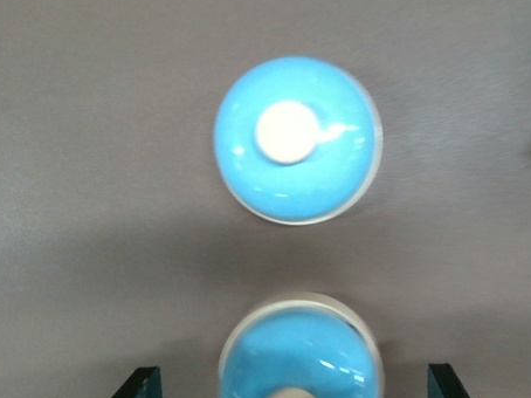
lateral move to align with the blue bell at (298, 384) (cm; positive means left) ... -0.2
